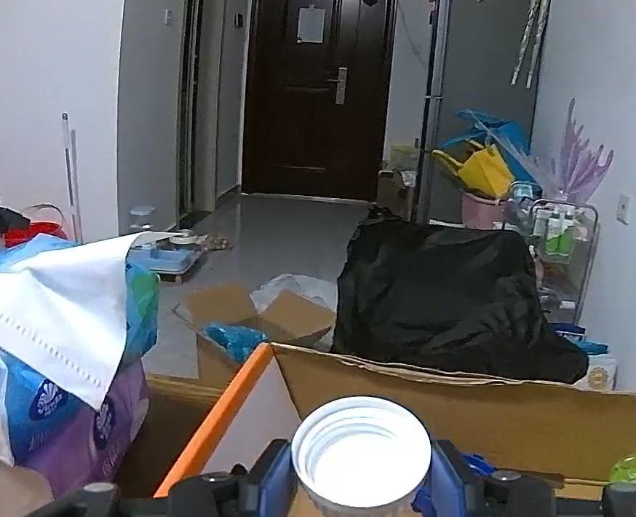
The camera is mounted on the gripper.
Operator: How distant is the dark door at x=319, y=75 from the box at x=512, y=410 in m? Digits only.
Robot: 4.32
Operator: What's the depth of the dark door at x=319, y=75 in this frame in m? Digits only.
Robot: 4.31
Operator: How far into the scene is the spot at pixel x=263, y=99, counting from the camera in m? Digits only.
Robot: 4.40
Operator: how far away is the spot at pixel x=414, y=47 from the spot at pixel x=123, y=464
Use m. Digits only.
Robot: 4.37
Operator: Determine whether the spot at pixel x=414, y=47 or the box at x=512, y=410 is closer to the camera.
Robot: box at x=512, y=410
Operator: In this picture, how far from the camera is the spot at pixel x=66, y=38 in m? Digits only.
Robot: 2.23
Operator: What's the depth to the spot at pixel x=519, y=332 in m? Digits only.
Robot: 1.23
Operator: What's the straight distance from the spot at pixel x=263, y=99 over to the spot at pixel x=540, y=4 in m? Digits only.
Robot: 2.54
